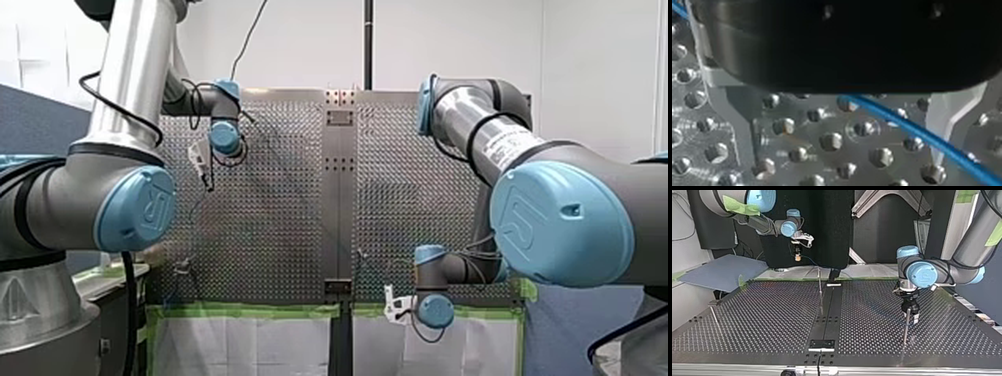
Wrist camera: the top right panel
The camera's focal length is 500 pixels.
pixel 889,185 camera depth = 7.2 in.
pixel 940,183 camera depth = 7.3 in.
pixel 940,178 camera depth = 7.4 in.
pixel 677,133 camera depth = 7.8 in.
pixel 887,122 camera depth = 7.9 in.
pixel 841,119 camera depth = 7.9 in.
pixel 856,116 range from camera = 7.9 in.
